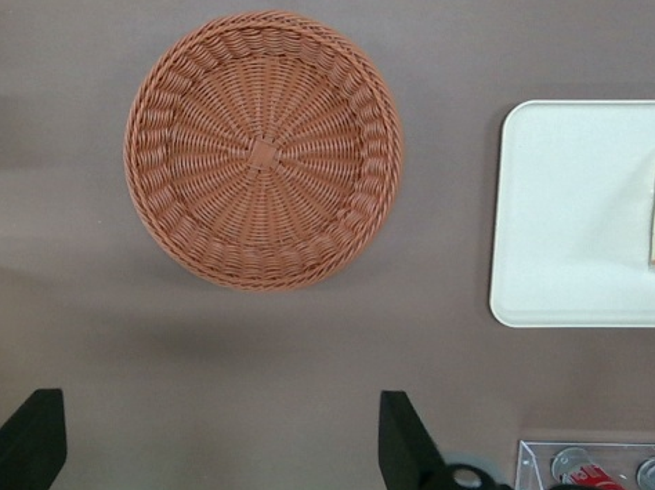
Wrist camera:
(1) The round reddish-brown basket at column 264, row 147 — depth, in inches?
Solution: ~23.8in
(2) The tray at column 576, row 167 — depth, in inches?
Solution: ~24.1in
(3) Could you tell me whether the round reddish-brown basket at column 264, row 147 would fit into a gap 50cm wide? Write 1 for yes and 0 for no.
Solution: 1
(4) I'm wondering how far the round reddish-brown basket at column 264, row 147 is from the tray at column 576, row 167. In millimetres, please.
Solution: ~359mm
